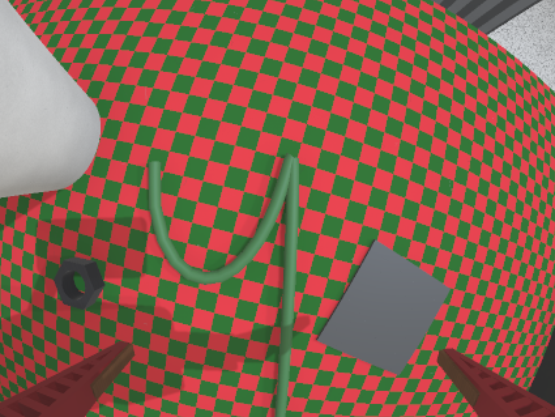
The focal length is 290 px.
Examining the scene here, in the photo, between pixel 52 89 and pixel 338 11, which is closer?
pixel 52 89

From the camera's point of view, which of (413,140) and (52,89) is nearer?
(52,89)

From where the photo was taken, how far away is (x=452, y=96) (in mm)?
169

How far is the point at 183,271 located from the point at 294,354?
0.08 m

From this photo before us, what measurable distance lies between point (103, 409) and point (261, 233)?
165 millimetres

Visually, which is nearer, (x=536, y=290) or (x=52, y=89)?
(x=52, y=89)

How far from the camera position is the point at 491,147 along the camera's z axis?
17.2 cm

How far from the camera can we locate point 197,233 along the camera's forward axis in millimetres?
152

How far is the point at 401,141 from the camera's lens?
0.16m

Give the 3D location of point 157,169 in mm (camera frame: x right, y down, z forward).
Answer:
(-62, -21, 145)

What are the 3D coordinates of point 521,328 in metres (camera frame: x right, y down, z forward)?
(0.209, 0.096, 0.174)

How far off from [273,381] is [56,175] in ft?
0.54

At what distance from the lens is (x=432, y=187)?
16.6 centimetres

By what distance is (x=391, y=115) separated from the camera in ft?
0.54

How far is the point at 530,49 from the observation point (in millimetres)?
1081

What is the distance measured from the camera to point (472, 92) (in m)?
0.17

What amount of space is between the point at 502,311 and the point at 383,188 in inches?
5.67
